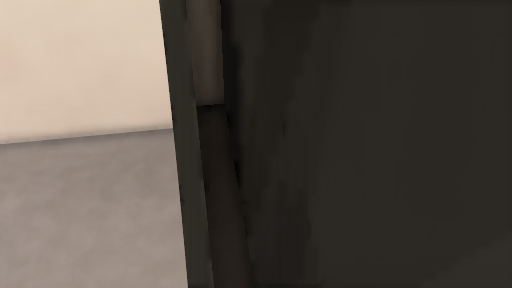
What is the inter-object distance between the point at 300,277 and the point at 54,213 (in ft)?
2.562

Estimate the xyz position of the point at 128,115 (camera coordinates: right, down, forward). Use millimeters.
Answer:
(-325, -73, 1162)

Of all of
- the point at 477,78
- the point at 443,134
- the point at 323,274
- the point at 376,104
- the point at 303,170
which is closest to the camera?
the point at 477,78

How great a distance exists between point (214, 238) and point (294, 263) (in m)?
0.566

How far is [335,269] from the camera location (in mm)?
297

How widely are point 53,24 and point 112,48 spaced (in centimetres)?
12.7

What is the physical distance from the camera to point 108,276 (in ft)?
3.022

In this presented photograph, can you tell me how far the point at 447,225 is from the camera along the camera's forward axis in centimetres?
15.2

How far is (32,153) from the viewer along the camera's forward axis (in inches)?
45.10

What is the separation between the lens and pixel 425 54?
15.5 centimetres

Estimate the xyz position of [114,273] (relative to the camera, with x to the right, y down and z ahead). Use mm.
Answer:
(-288, 263, 926)

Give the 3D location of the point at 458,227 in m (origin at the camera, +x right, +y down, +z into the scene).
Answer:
(0.065, 0.027, 0.146)

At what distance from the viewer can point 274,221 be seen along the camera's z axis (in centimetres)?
54.7

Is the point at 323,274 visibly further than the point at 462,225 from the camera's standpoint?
Yes

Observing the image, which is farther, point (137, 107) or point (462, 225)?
point (137, 107)

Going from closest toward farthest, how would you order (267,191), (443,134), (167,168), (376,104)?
(443,134) → (376,104) → (267,191) → (167,168)

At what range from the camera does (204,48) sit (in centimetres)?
114.7

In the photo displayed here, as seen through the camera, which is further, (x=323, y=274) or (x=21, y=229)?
(x=21, y=229)

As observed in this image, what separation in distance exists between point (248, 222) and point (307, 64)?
2.048 feet

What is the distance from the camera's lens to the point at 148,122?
119.0cm

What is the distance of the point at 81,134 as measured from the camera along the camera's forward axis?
46.61 inches

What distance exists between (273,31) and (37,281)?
0.763 metres

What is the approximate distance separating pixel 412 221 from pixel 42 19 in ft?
3.140
